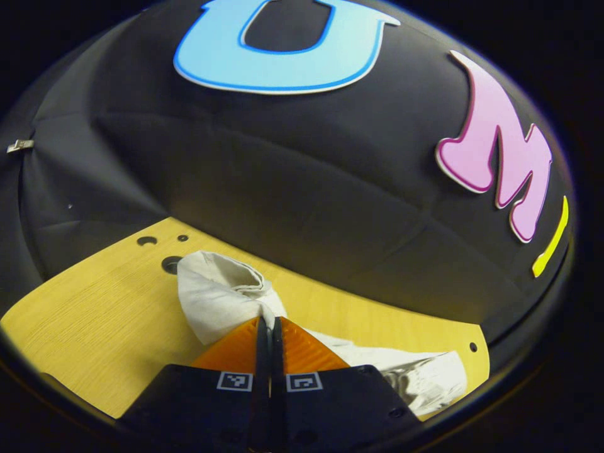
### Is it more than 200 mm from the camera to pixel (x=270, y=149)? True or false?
true

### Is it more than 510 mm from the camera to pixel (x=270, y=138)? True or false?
false

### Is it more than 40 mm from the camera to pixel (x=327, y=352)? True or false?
true

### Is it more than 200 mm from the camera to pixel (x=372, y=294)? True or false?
true

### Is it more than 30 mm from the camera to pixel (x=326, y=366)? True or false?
true

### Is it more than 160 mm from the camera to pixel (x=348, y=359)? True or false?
true

